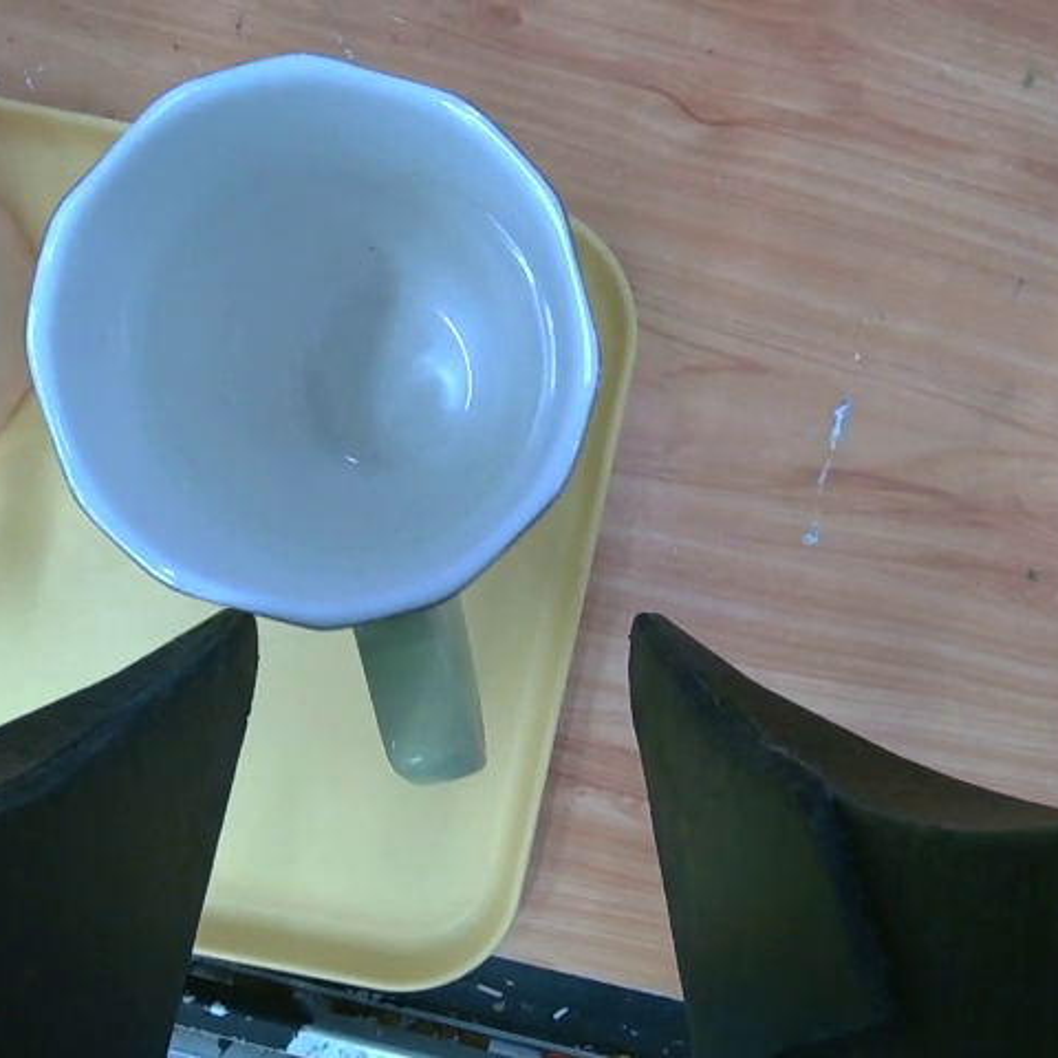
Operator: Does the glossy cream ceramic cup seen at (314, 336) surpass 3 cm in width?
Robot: yes
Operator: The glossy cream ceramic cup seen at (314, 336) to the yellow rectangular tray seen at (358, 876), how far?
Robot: 16.3 cm
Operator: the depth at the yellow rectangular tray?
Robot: 25.1 cm
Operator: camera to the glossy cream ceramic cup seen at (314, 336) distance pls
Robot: 16.8 cm
